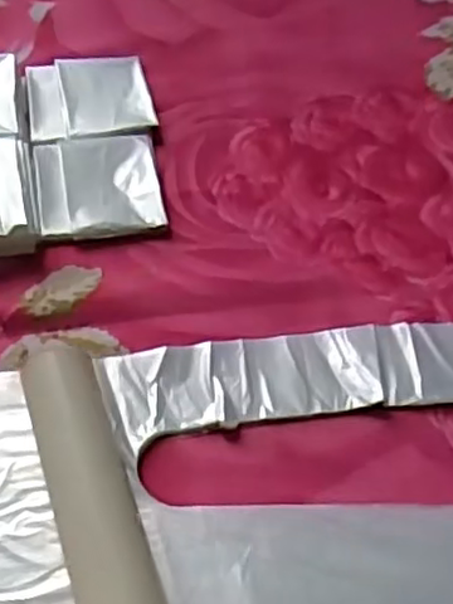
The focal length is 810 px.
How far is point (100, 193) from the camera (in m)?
0.532
